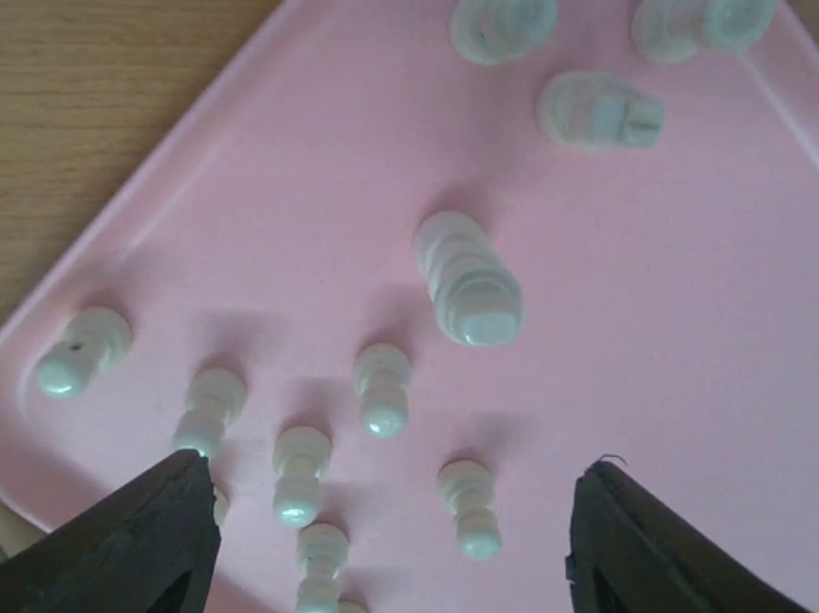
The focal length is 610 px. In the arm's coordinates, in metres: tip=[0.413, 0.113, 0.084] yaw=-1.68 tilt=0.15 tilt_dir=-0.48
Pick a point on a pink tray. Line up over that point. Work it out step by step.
Pink tray: at (703, 340)
Going straight down, the gripper lands at: (387, 325)
Offset right in the picture ≈ 0.088 m
Offset up in the picture ≈ -0.006 m
Picture right, in the arm's axes = (cos(yaw), sin(yaw)) = (cos(-1.68), sin(-1.68)) = (-0.109, -0.994)
Picture up, in the arm's axes = (-sin(yaw), cos(yaw)) = (0.994, -0.109)
Move = offset right × picture right + offset up × picture up = 0.088 × (-0.109, -0.994) + (-0.006) × (0.994, -0.109) = (-0.016, -0.087) m
Target = tip + move = (0.413, 0.113) + (-0.016, -0.087) = (0.397, 0.026) m
Length of the move = √((-0.016)² + (-0.087)²) = 0.088 m
Already lined up (within 0.02 m)? 0.088 ≥ 0.02, so no
